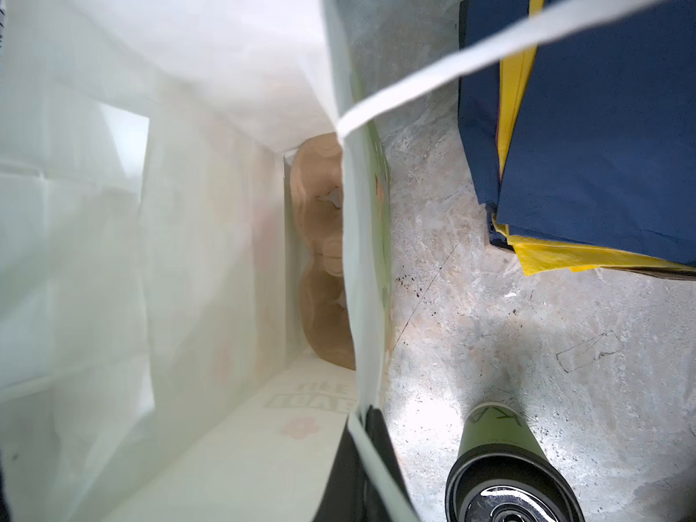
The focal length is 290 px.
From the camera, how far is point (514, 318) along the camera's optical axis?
29.3 cm

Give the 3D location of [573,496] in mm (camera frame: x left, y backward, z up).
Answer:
(-147, -185, -144)

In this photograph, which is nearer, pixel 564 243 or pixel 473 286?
pixel 564 243

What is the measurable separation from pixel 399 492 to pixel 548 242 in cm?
23.7

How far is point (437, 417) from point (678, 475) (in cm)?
20.8

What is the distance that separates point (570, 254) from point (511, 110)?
0.12 meters

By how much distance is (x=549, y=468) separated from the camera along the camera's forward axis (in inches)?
7.48

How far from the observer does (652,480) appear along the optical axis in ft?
0.82

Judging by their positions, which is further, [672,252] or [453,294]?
[453,294]

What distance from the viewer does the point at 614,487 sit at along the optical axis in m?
0.26

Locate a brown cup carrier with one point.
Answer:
[323,271]

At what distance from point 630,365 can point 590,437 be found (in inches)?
2.94

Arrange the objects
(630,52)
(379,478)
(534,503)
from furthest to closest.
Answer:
(630,52), (534,503), (379,478)

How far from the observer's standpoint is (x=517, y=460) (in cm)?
19.9

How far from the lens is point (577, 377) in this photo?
0.895 ft

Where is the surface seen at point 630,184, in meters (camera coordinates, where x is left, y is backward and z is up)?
(-0.228, -0.223, 0.058)

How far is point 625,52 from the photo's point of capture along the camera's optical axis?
0.21 m

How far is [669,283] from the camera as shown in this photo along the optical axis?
24.6 centimetres
